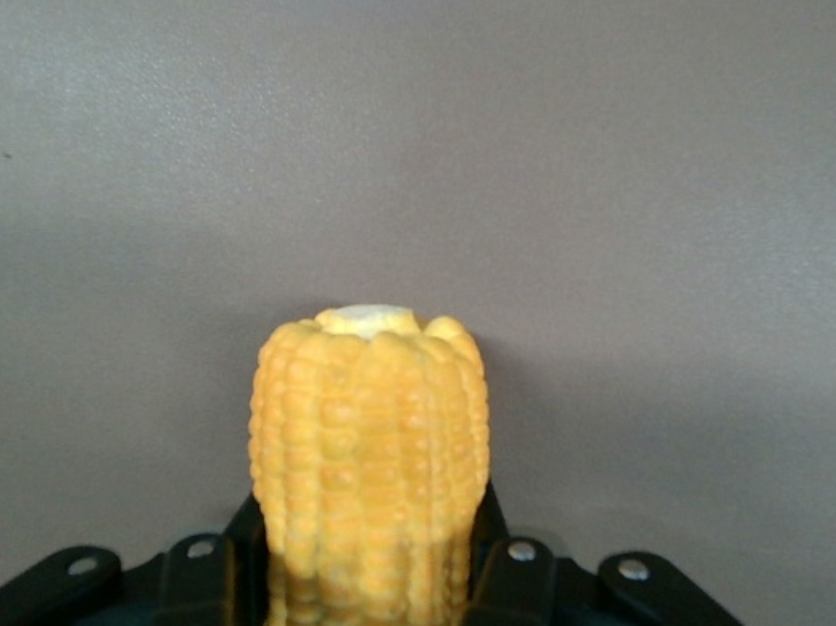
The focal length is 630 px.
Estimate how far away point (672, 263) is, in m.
0.16
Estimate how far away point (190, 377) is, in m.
0.16
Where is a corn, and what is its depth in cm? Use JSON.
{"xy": [371, 432], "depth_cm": 11.6}
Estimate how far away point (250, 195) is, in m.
0.16
